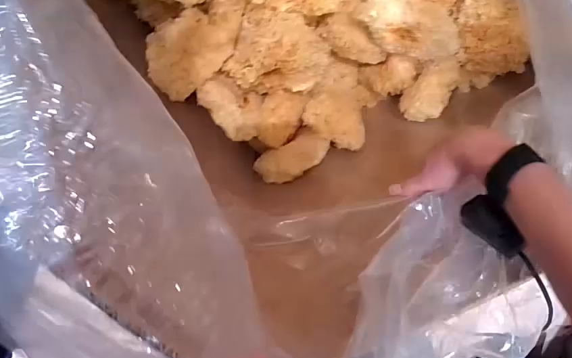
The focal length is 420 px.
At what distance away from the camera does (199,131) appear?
70.7 cm

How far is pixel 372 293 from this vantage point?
14.70 inches

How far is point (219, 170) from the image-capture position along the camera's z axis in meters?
0.706

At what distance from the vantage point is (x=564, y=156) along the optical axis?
326 mm

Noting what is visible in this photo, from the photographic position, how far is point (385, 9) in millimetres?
530

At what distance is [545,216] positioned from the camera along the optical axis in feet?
0.888

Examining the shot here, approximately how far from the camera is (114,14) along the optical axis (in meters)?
0.616

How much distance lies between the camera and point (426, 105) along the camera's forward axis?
59.5 centimetres

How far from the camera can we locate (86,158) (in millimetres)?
132
